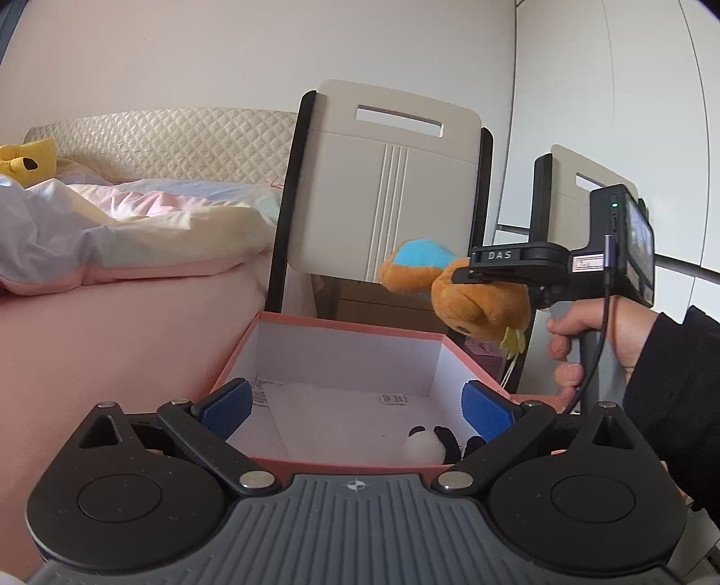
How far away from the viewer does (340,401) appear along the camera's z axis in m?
0.482

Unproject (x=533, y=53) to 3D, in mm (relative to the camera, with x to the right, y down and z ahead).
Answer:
(767, -1073, 1003)

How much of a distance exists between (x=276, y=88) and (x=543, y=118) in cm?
106.2

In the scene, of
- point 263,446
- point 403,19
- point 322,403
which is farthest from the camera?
point 403,19

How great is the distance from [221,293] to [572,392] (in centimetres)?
38.7

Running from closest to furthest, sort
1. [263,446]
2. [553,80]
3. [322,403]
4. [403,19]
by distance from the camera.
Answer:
[263,446] < [322,403] < [553,80] < [403,19]

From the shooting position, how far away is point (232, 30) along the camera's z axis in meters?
1.053

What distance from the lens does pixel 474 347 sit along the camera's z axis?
1.233 m

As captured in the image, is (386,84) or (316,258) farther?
(386,84)

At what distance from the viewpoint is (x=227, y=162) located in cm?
113.4

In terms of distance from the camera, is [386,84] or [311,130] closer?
[311,130]

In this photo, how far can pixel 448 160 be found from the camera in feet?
1.636

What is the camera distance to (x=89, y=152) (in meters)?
1.049

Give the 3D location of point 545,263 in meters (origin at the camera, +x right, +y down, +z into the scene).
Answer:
(0.135, -0.028, 0.212)

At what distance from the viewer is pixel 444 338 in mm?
508

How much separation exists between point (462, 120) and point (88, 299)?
582 millimetres

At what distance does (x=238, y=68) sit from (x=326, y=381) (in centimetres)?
133.5

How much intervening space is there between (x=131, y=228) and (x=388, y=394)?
0.439 meters

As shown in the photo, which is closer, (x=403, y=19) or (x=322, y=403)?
(x=322, y=403)

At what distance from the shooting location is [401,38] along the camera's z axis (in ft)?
3.693

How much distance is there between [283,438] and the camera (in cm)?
37.1

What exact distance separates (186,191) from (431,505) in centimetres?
97.9

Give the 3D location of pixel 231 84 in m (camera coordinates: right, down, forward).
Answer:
(-0.518, -0.908, 1.125)
